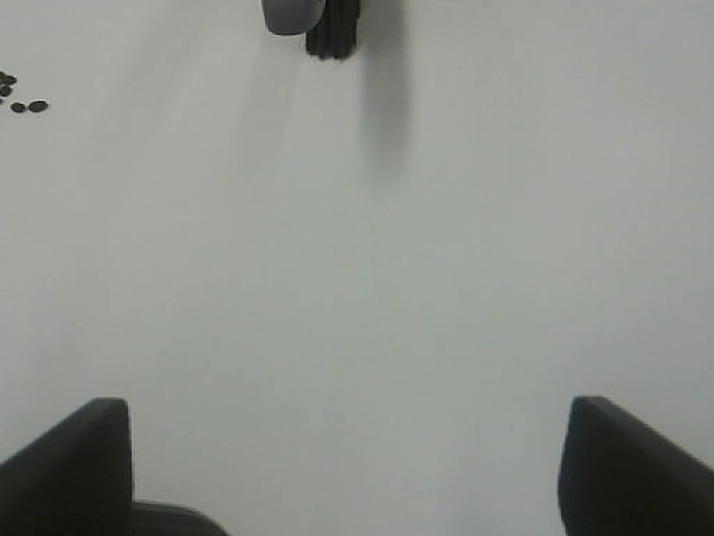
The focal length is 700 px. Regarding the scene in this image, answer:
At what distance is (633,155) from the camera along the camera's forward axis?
16.91 inches

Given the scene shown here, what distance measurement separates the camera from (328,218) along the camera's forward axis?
422 millimetres

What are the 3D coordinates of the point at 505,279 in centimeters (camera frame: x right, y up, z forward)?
(8.2, -0.7, 39.0)

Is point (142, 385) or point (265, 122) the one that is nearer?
point (142, 385)

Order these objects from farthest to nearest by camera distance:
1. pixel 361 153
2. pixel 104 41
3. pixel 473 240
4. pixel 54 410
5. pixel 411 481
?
pixel 104 41
pixel 361 153
pixel 473 240
pixel 54 410
pixel 411 481

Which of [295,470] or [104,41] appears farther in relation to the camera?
[104,41]

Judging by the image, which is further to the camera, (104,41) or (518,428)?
(104,41)

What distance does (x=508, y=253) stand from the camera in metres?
0.40

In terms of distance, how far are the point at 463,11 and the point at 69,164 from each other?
29.7 centimetres

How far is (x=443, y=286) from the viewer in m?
0.39

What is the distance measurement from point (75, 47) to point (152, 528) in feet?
1.20

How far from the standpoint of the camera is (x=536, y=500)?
32.7 centimetres

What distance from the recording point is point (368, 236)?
0.41 m

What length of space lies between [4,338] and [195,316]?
0.356ft

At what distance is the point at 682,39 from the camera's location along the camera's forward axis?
1.571 ft

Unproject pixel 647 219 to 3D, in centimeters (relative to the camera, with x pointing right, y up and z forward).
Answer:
(16.5, 2.8, 40.4)

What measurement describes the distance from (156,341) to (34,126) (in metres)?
0.20

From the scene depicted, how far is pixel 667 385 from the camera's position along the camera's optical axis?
35.1 centimetres

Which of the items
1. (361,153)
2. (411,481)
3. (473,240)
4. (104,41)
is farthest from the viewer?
(104,41)

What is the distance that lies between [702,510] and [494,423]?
270 millimetres

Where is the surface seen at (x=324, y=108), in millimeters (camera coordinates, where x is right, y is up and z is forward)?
(-22, 107, 472)

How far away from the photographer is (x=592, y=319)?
1.224ft

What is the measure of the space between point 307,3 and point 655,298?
235mm
